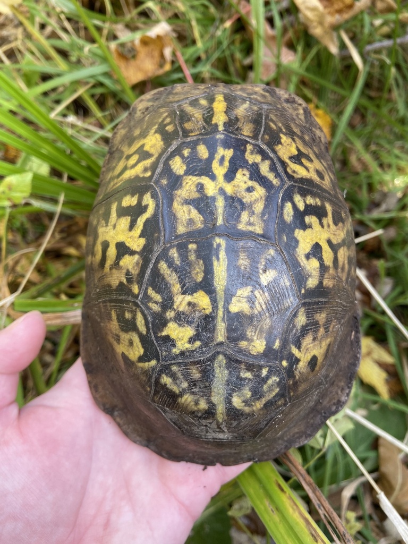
Query: Let me know the depth of the dry brown leaf @ column 374, row 366. In centimetres, please. Just the number.
Result: 26.5
